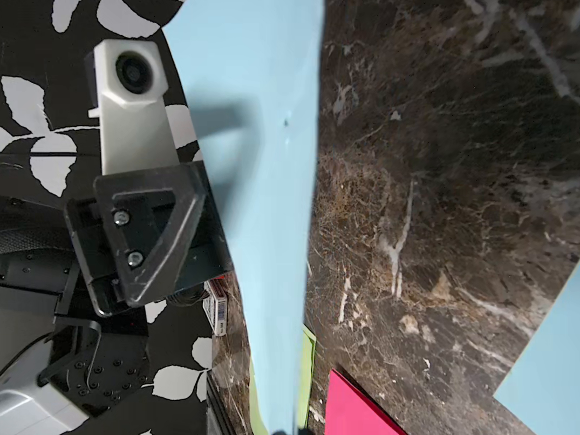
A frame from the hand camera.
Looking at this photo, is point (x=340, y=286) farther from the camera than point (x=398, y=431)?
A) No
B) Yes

B)

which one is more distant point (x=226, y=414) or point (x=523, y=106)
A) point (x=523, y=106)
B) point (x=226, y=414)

B)

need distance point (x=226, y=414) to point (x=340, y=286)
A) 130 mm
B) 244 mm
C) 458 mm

C)

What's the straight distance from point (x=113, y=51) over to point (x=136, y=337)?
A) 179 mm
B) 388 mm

A)

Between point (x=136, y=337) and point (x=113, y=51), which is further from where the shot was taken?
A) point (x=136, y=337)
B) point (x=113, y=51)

A)

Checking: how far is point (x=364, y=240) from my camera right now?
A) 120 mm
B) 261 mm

B)

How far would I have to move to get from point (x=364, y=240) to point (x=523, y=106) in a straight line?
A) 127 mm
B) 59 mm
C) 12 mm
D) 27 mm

A)

